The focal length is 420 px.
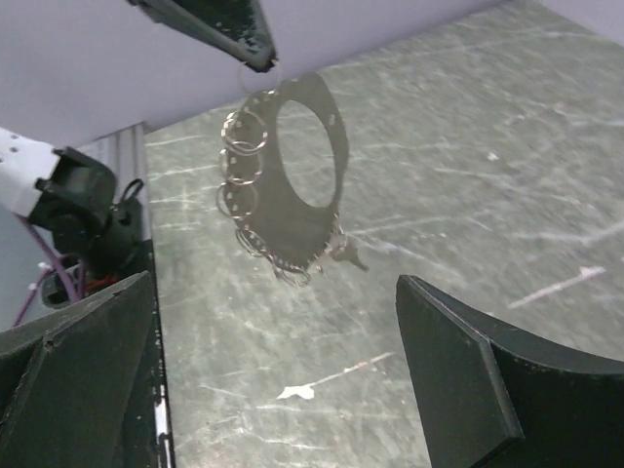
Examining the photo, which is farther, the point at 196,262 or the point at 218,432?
the point at 196,262

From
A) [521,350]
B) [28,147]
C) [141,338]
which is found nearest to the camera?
[521,350]

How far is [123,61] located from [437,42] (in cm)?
50.7

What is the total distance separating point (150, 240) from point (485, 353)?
0.516 metres

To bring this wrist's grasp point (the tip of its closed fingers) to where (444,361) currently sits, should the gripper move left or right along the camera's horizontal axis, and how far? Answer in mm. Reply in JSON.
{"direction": "right", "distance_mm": 45}

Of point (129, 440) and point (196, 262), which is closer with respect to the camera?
point (129, 440)

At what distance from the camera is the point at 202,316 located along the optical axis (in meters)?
0.454

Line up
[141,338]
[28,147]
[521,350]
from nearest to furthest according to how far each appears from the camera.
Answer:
[521,350] < [141,338] < [28,147]

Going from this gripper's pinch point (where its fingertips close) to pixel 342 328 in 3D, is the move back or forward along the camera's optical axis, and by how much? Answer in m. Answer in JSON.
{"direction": "forward", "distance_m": 0.268}

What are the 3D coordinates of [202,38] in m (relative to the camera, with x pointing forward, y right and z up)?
(0.219, -0.058, 0.103)

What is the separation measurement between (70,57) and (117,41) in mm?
73

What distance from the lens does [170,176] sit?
0.616 m

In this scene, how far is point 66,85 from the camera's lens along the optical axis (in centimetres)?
63.2

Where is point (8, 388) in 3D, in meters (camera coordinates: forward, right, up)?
(0.071, -0.053, -0.027)

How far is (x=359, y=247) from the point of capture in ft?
1.557

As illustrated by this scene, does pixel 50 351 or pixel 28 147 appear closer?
pixel 50 351

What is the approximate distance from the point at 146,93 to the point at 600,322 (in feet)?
2.242

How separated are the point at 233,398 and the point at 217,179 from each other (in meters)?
0.310

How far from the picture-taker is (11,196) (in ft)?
1.281

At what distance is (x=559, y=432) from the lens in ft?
0.206

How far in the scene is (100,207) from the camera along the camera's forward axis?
0.429 metres

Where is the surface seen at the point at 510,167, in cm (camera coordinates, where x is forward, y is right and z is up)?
(50.7, 23.2, 7.9)

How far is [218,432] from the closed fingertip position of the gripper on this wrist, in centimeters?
28.5

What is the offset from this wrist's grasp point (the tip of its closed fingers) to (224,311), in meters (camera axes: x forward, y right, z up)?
(0.303, -0.081, -0.065)

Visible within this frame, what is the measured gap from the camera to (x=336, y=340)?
0.410 meters

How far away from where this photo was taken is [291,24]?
26.73 inches

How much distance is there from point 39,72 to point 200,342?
19.27 inches
